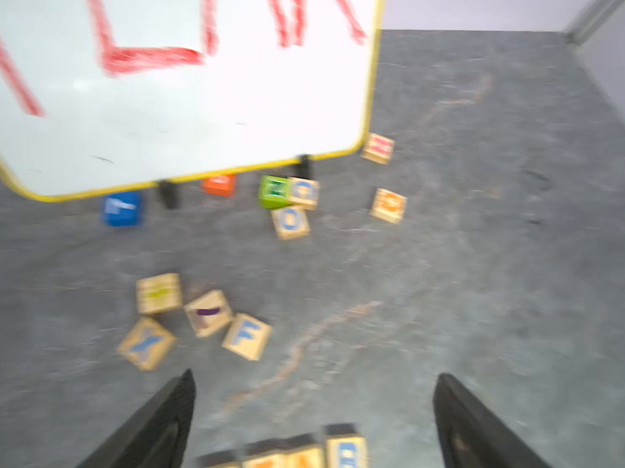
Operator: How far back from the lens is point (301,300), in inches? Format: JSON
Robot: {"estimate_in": 11.3}
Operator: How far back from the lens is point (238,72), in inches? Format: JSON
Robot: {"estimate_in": 10.1}
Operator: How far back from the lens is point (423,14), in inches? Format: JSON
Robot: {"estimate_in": 19.5}
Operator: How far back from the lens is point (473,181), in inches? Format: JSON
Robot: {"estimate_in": 15.0}
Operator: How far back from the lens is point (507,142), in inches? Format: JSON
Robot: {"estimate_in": 16.5}
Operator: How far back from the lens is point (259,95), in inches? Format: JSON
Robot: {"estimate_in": 10.8}
